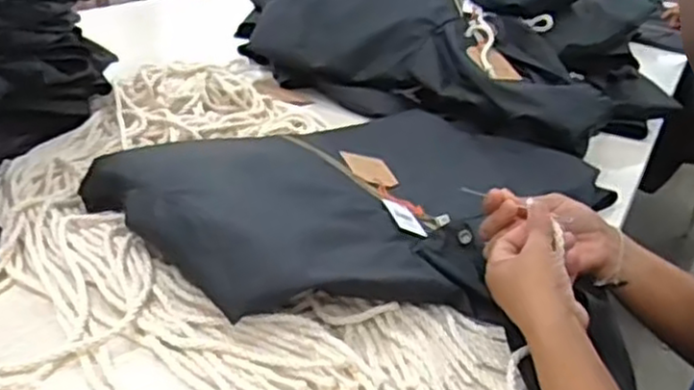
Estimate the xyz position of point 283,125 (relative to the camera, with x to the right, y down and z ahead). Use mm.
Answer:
(-88, -95, 1006)

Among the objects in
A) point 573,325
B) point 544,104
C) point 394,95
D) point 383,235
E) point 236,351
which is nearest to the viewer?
point 573,325

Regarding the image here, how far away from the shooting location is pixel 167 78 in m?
0.996

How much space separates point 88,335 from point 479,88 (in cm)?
65.3

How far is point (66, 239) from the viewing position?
2.260 feet

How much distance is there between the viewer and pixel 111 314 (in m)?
0.607

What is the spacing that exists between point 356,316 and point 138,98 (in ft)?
1.580

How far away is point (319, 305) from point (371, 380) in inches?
4.03

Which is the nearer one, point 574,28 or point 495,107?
point 495,107

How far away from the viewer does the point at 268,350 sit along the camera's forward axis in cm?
58.0

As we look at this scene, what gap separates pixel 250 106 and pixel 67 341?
19.75 inches

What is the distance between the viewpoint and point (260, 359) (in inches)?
22.48

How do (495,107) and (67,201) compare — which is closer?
(67,201)

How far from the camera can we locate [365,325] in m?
0.627

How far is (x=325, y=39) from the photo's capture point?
3.853 ft

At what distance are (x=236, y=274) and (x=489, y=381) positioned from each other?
221 millimetres

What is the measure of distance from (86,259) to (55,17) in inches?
13.28

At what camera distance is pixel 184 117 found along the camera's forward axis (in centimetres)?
93.5

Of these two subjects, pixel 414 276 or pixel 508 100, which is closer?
pixel 414 276

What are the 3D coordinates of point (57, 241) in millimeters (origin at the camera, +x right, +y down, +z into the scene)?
(-270, 43, 687)

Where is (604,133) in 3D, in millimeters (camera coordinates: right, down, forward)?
(430, -103, 1207)

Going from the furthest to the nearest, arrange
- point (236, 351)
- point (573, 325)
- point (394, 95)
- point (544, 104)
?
point (394, 95) > point (544, 104) > point (236, 351) > point (573, 325)

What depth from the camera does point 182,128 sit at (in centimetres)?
90.3
